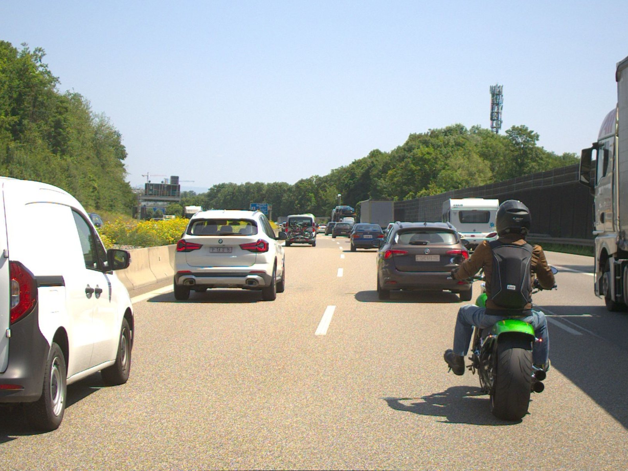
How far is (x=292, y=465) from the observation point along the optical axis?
8.45 meters

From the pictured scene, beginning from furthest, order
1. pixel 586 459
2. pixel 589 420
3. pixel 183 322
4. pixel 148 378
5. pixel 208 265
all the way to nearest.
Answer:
pixel 208 265, pixel 183 322, pixel 148 378, pixel 589 420, pixel 586 459

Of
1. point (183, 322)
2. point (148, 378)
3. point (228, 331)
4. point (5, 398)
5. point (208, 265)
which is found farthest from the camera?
point (208, 265)

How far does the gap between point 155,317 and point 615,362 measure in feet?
26.5

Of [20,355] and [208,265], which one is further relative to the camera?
[208,265]

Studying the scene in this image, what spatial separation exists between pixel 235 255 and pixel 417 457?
14.7m

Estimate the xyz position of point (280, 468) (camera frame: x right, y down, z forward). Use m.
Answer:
(-0.21, 1.42, 8.29)

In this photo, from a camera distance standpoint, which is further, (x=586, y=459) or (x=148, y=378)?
(x=148, y=378)

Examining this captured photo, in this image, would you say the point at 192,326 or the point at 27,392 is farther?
the point at 192,326

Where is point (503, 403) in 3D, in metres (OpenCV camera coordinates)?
(1.32, 1.16, 9.37)

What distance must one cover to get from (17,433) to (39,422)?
437 millimetres

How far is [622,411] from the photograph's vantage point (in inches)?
433

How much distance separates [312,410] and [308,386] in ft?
5.11

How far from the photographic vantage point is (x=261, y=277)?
919 inches

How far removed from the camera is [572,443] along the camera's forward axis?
935cm

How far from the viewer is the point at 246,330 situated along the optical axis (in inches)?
725

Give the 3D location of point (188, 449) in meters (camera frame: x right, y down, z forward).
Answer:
(-0.83, 1.40, 8.87)

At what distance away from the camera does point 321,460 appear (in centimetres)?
848

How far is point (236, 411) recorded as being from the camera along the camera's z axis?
423 inches

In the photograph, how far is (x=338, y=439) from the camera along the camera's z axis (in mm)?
9394

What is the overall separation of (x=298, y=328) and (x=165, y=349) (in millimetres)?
3622

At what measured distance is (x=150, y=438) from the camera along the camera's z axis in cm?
929

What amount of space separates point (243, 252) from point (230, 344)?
7.05 m
